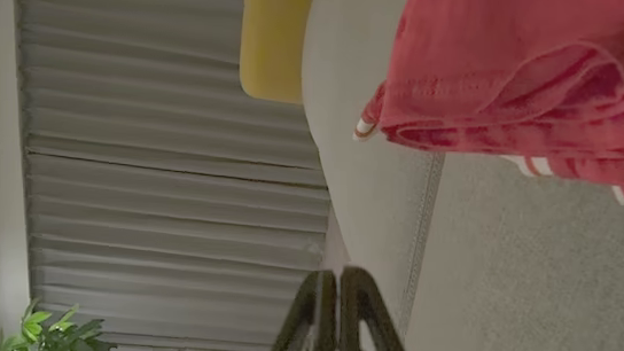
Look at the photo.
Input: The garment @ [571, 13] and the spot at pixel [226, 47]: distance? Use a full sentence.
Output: The segment joining the garment @ [571, 13] and the spot at pixel [226, 47] has a length of 11.9 feet.
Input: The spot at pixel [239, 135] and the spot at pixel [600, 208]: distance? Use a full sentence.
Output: The segment joining the spot at pixel [239, 135] and the spot at pixel [600, 208] has a length of 12.0 feet.
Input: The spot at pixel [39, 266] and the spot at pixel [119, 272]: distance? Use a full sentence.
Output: The segment joining the spot at pixel [39, 266] and the spot at pixel [119, 272] has a length of 1.8 feet.
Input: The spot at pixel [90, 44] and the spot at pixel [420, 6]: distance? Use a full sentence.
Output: The segment joining the spot at pixel [90, 44] and the spot at pixel [420, 6] has a length of 12.4 feet.
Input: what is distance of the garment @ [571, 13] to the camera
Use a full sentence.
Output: Seen from the camera, the garment @ [571, 13] lies at a depth of 0.5 feet.
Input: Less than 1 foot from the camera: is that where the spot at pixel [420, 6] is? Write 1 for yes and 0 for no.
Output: 1
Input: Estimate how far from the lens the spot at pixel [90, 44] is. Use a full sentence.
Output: The camera is separated from the spot at pixel [90, 44] by 12.0 feet.
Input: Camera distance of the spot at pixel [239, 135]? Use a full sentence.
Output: Seen from the camera, the spot at pixel [239, 135] lies at a depth of 12.5 feet.
